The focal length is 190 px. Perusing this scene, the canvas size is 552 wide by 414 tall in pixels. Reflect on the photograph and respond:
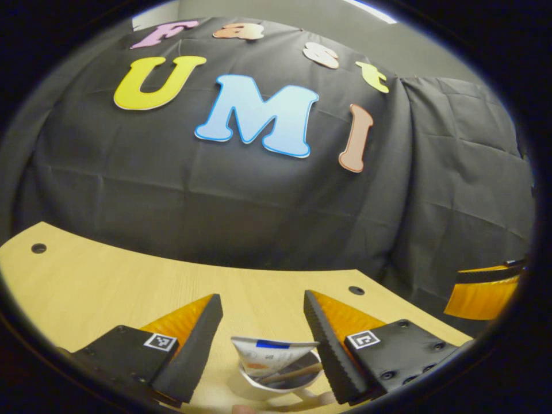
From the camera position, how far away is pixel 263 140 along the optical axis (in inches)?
23.82

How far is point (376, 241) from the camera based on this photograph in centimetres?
85.3

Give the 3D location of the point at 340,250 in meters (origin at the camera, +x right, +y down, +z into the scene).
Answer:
(0.294, 0.224, 0.780)

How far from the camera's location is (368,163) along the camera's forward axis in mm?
755

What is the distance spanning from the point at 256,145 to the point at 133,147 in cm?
44.6

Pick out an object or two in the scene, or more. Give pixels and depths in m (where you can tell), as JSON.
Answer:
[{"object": "toothpaste", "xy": [271, 355]}, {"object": "wooden tabletop", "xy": [124, 287], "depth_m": 0.250}, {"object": "slim brownish stick", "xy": [291, 374]}]

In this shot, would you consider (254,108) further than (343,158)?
No

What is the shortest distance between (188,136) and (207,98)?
0.18 m

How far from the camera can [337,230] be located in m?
0.75

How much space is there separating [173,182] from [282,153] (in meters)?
0.39

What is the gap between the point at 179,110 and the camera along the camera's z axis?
19.58 inches

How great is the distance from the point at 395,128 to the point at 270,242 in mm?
973

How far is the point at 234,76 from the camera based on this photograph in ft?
1.74

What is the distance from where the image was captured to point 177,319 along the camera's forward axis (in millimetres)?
84

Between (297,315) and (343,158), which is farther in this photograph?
(343,158)

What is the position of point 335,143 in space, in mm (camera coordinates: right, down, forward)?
(244, -292, 679)

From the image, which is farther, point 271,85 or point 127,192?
point 271,85

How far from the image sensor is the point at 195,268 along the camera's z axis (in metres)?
0.46
